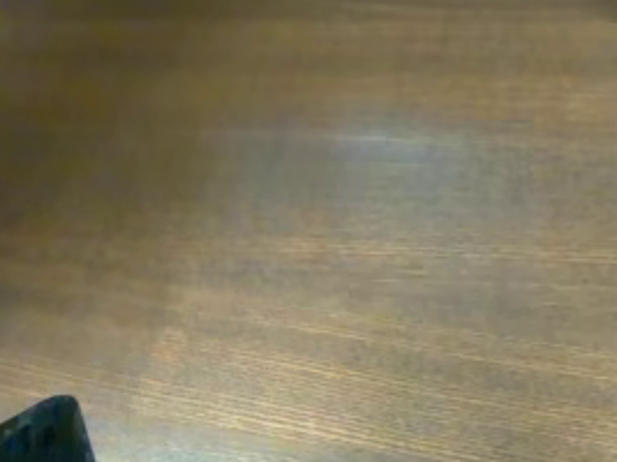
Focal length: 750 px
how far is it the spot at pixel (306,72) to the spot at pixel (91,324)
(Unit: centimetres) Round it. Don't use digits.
twenty-one centimetres
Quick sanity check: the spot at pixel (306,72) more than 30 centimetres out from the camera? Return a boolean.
true
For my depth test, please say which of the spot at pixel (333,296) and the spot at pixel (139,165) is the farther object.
the spot at pixel (139,165)
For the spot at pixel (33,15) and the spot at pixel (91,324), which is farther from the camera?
the spot at pixel (33,15)
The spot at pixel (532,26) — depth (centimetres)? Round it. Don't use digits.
forty-seven centimetres
